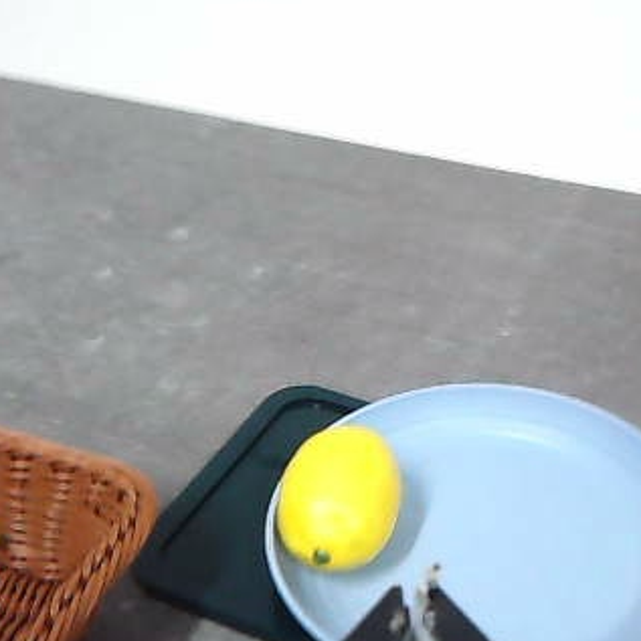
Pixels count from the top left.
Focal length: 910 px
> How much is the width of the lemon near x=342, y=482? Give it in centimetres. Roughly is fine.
5 centimetres
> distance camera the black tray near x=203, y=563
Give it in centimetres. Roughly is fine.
43 centimetres
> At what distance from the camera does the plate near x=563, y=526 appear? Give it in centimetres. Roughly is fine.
44 centimetres
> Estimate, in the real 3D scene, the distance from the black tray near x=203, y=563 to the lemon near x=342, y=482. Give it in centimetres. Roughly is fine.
9 centimetres
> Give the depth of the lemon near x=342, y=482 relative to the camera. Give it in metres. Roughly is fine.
0.39 metres
